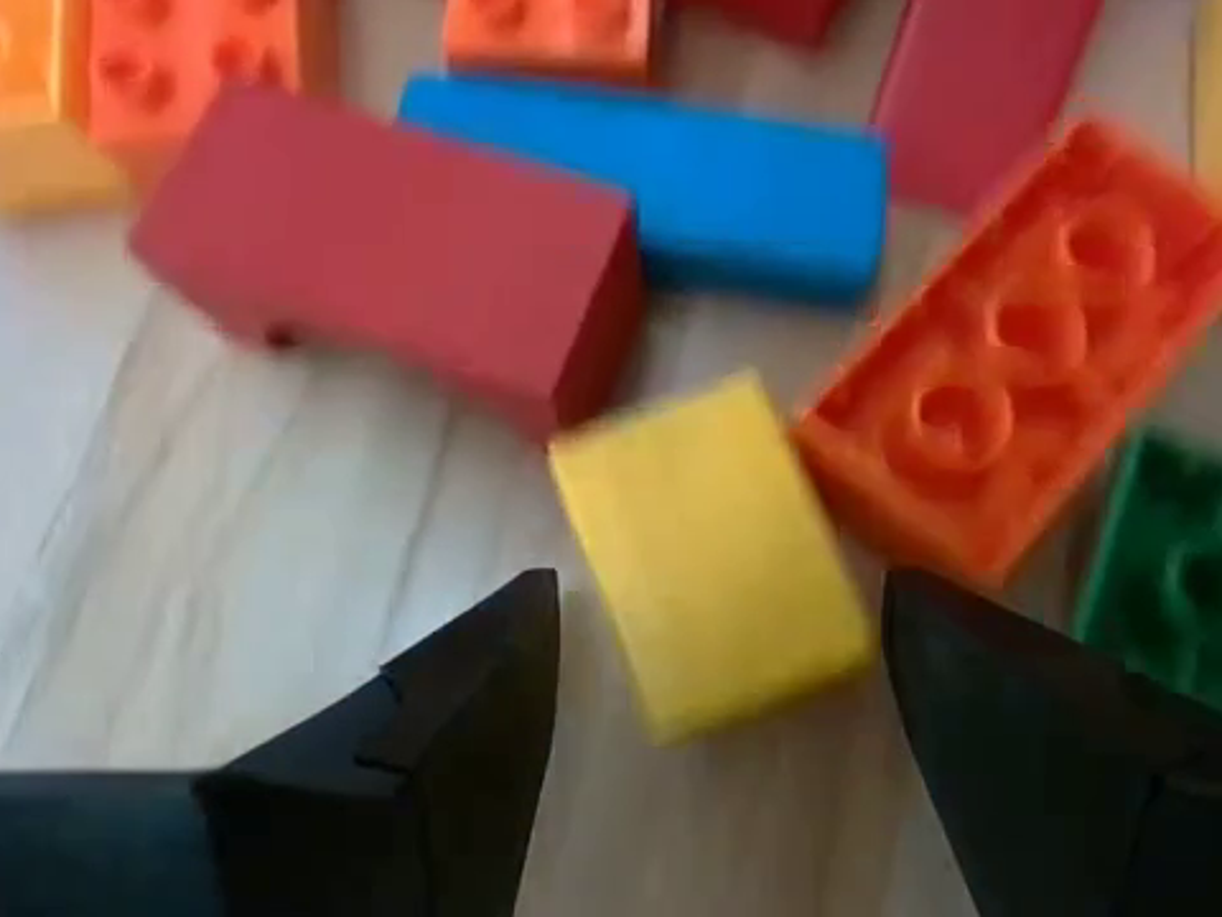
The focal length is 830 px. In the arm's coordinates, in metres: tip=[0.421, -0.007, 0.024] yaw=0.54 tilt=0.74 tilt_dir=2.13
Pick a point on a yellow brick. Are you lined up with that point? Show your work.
Yellow brick: pixel (696, 513)
Going straight down, the gripper lands at: (720, 609)
Offset right in the picture ≈ -0.003 m
Offset up in the picture ≈ 0.009 m
Picture right, in the arm's axes = (cos(yaw), sin(yaw)) = (cos(0.54), sin(0.54)) = (0.858, 0.514)
Picture up, in the arm's axes = (-sin(yaw), cos(yaw)) = (-0.514, 0.858)
Move = offset right · picture right + offset up · picture up = -0.003 · (0.858, 0.514) + 0.009 · (-0.514, 0.858) = (-0.007, 0.006) m
Target = tip + move = (0.421, -0.007) + (-0.007, 0.006) = (0.414, -0.001) m
Distance to move = √((-0.007)² + 0.006²) = 0.009 m
Lined up (within 0.02 m)? 0.009 < 0.02, so yes
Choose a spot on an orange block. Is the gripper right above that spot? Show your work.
Orange block: pixel (968, 419)
Going straight down, the gripper lands at: (720, 609)
Offset right in the picture ≈ 0.033 m
Offset up in the picture ≈ 0.022 m
Picture right, in the arm's axes = (cos(yaw), sin(yaw)) = (cos(0.54), sin(0.54)) = (0.858, 0.514)
Picture up, in the arm's axes = (-sin(yaw), cos(yaw)) = (-0.514, 0.858)
Move = offset right · picture right + offset up · picture up = 0.033 · (0.858, 0.514) + 0.022 · (-0.514, 0.858) = (0.017, 0.036) m
Target = tip + move = (0.421, -0.007) + (0.017, 0.036) = (0.438, 0.029) m
Distance to move = √(0.017² + 0.036²) = 0.040 m
Lined up (within 0.02 m)? 0.040 ≥ 0.02, so no
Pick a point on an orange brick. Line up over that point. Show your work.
Orange brick: pixel (174, 47)
Going straight down, the gripper lands at: (720, 609)
Offset right in the picture ≈ -0.080 m
Offset up in the picture ≈ 0.081 m
Picture right, in the arm's axes = (cos(yaw), sin(yaw)) = (cos(0.54), sin(0.54)) = (0.858, 0.514)
Picture up, in the arm's axes = (-sin(yaw), cos(yaw)) = (-0.514, 0.858)
Move = offset right · picture right + offset up · picture up = -0.080 · (0.858, 0.514) + 0.081 · (-0.514, 0.858) = (-0.110, 0.028) m
Target = tip + move = (0.421, -0.007) + (-0.110, 0.028) = (0.311, 0.021) m
Distance to move = √((-0.110)² + 0.028²) = 0.114 m
Lined up already (within 0.02 m)? 0.114 ≥ 0.02, so no
